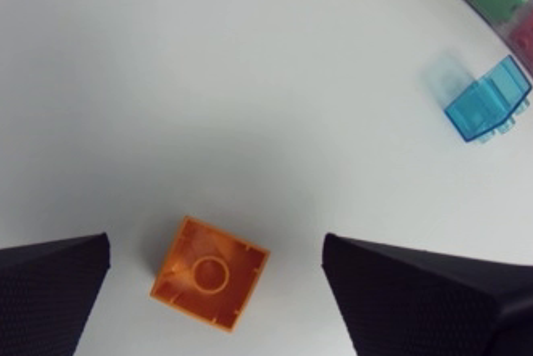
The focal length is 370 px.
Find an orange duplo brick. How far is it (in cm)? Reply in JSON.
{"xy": [211, 269], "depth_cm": 12.2}
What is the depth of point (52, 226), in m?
0.147
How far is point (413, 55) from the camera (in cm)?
15.7
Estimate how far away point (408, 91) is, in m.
0.153
